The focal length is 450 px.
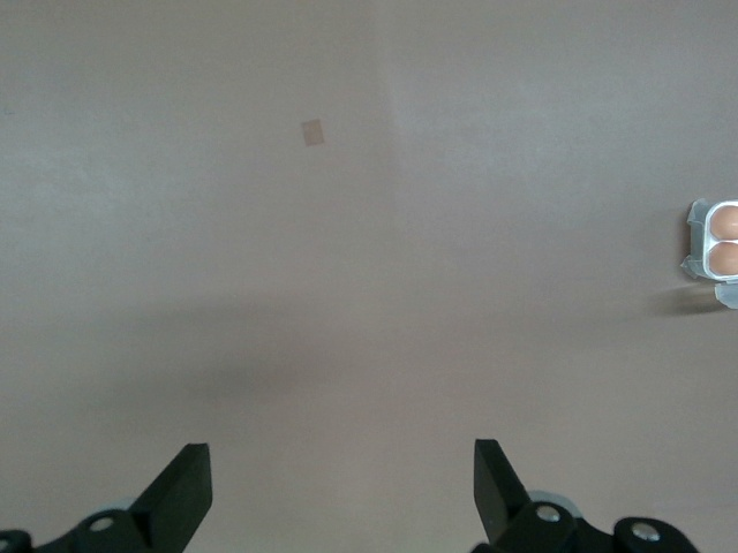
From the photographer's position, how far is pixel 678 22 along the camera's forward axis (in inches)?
21.35

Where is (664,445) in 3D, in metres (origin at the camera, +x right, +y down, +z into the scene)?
(0.414, 0.232, 0.627)

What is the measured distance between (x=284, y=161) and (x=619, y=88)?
429mm

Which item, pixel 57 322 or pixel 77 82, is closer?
pixel 77 82

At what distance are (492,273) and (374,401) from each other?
0.235 metres

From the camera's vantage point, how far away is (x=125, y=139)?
552mm

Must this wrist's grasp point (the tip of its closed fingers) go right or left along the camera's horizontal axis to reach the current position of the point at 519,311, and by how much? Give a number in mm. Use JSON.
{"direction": "right", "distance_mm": 206}

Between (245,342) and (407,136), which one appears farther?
(245,342)

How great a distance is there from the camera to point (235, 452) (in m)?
0.619

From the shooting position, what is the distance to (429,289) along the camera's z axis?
58.8cm

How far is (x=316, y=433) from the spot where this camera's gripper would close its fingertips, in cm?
48.0

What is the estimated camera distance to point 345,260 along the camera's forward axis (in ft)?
1.904

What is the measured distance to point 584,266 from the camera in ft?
1.925

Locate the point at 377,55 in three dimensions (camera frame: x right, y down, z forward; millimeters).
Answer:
(6, -276, 542)

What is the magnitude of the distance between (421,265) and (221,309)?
0.268 meters

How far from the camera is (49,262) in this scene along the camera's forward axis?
1.882 feet

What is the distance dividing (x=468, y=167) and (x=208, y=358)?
424 mm

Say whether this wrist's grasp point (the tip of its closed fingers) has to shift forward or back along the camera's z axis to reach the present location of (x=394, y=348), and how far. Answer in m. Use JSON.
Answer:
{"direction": "forward", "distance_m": 0.435}

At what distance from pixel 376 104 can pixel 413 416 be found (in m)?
0.413

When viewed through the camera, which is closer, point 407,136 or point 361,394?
point 407,136

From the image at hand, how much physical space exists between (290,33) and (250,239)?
0.254 metres

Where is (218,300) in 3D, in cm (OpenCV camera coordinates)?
(-20.2, 2.4, 58.5)

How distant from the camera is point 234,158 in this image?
55.8 cm

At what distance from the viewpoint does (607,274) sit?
589 mm

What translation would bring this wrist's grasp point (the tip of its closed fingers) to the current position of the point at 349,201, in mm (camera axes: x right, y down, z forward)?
(-18, -165, 405)
